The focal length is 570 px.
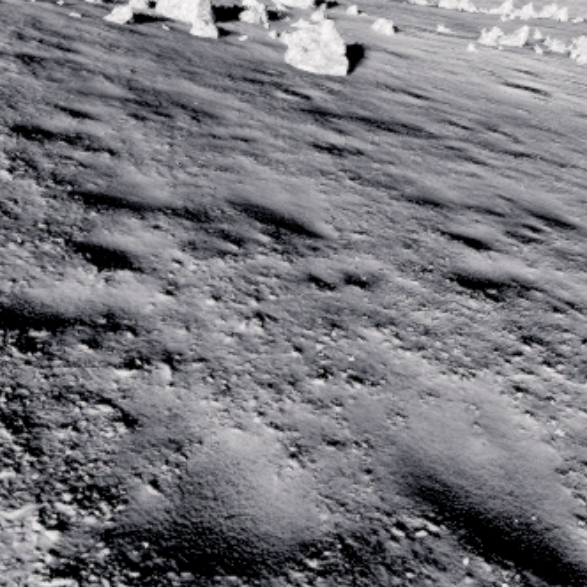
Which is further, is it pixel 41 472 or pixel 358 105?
pixel 358 105

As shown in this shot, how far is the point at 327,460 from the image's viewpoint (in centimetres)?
361

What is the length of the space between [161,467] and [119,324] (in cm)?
139

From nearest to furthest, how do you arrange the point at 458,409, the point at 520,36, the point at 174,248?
1. the point at 458,409
2. the point at 174,248
3. the point at 520,36

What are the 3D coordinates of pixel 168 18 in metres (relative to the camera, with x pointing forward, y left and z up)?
(17.30, 3.74, 8.47)

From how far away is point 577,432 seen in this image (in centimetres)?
411

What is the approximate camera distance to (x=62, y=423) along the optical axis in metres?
3.60

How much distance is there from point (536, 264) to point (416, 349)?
269cm

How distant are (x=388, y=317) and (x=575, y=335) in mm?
1901

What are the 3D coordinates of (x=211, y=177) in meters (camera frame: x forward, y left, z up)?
(7.17, 0.99, 1.47)

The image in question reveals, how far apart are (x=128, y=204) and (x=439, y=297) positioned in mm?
3386

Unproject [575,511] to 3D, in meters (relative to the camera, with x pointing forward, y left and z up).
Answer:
(3.50, -1.79, -1.37)

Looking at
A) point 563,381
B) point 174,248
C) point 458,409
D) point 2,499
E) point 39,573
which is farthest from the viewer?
point 174,248

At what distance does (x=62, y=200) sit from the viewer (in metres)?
6.01

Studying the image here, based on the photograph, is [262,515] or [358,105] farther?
[358,105]

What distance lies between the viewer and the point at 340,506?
3338 millimetres

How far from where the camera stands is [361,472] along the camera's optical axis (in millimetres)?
3556

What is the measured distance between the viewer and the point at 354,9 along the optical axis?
26.9 metres

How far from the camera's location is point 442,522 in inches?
131

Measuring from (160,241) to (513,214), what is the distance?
495cm

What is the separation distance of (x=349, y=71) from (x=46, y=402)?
524 inches

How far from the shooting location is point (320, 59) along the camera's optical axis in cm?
1432

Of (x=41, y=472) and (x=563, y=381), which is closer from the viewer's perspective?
(x=41, y=472)
